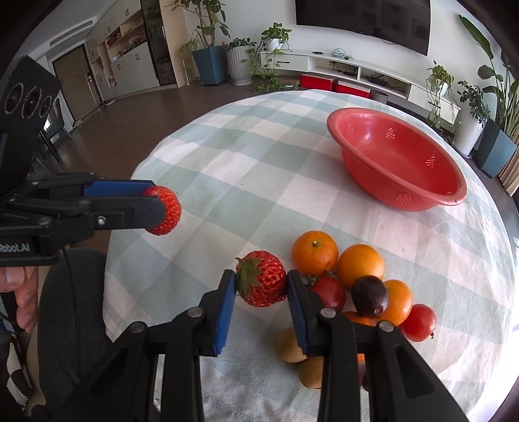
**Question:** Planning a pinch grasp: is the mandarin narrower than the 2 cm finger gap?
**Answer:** no

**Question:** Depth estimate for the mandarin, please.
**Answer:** 14.1 cm

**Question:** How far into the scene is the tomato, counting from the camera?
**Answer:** 12.7 cm

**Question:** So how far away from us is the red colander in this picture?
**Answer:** 23.5 cm

